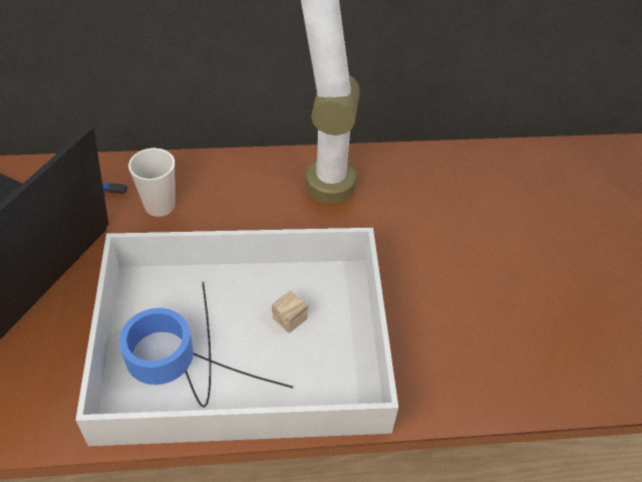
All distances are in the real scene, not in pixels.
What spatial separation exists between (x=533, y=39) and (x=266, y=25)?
0.540m

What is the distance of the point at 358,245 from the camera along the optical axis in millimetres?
1127

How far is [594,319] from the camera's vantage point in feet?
3.624

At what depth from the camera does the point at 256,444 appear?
957 mm

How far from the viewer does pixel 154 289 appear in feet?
3.627

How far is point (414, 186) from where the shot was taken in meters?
1.271

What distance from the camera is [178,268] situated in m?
1.133

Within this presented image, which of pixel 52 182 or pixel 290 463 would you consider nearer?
pixel 52 182

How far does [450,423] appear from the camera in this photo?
3.237 ft

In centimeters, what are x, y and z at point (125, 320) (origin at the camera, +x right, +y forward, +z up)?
(-28.8, 106.8, -11.8)

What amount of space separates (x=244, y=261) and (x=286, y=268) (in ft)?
0.220

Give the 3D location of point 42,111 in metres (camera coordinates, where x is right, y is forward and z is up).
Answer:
(-0.574, 1.493, 0.266)

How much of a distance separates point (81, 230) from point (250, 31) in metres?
0.532

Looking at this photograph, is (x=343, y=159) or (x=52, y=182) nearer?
(x=52, y=182)

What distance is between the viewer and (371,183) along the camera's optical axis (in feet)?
4.173

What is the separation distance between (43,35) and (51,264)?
521 millimetres

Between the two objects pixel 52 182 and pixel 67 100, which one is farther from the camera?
pixel 67 100
